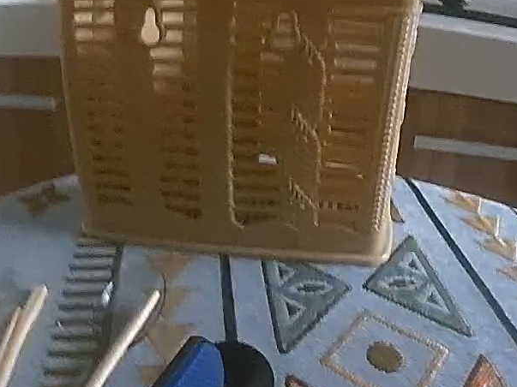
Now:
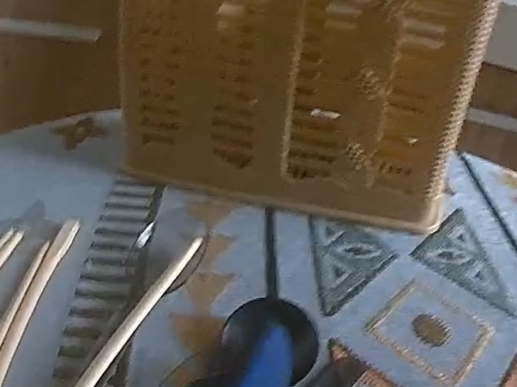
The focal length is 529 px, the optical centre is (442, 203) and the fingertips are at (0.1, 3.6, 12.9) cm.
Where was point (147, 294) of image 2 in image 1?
[113, 348]
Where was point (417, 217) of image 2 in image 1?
[366, 248]
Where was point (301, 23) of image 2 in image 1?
[230, 76]
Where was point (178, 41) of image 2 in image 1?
[120, 105]
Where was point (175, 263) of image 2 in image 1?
[136, 316]
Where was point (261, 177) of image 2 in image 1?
[214, 226]
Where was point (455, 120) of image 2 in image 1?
[390, 150]
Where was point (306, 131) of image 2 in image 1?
[249, 178]
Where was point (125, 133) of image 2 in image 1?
[83, 197]
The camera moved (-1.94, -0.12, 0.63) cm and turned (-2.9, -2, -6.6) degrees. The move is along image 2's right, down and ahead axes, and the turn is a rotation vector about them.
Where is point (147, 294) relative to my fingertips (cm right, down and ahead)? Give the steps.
Same point in image 1: (113, 348)
Lens distortion: too large to triangulate
Depth by eye ≈ 19.0 cm
Right of the camera ≈ -12.0 cm
Down from the camera ≈ 3.8 cm
Offset = (right, down, depth) - fingertips = (-12.0, 3.8, 19.0) - (0.1, 3.6, 12.9) = (-12.1, 0.2, 6.1) cm
If I closed now, would that point be between the fingertips? no
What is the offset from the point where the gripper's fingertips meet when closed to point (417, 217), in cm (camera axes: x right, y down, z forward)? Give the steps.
Same point in image 1: (366, 248)
Lens distortion: small
Corrected for the turn = (366, 248) rotated by (2.9, 2, 6.6) degrees = (382, 213)
Parallax in x = 382 - 417 = -35 px
Pixels from centre = 382 - 442 = -60 px
Depth = (focal length * move right - pixels from centre * move ahead) / parallax = (529 * (-1.94) - (-60) * 0.63) / (-35) = (-1026.26 - (-37.8)) / (-35) = -988.46 / (-35) = 28.2 cm
Right of the camera = (x - centre x) * depth / focal length = (417 - 442) * 28.2 / 529 = -1.3 cm
Down from the camera = (y - centre y) * depth / focal length = (217 - 203) * 28.2 / 529 = 0.7 cm
Offset = (right, down, depth) - fingertips = (-1.3, 0.7, 28.2) - (0.1, 3.6, 12.9) = (-1.4, -2.9, 15.3) cm
If I closed now, would that point be between the fingertips? no
